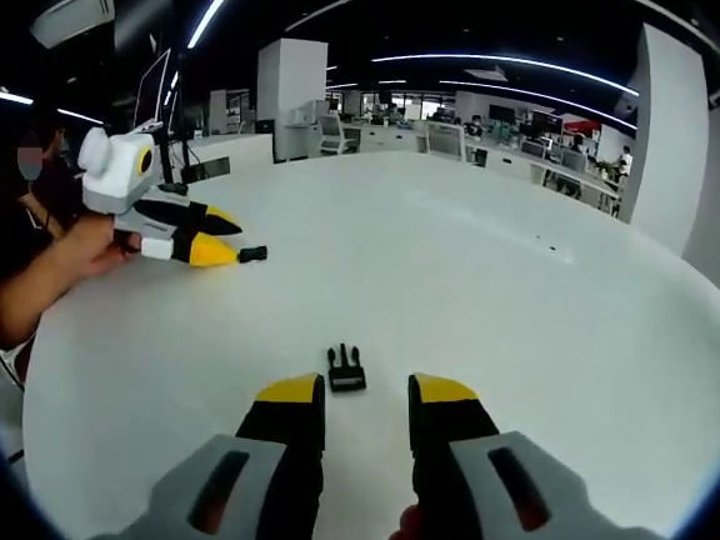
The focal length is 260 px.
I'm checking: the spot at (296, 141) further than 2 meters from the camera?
Yes.
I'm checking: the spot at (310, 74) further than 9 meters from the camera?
No.
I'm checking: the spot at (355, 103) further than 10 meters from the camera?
No.
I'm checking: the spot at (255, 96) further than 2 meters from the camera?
Yes.
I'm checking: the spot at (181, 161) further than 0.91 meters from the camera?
Yes.
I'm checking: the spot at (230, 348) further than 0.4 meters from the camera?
No.
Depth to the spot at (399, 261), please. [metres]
0.25
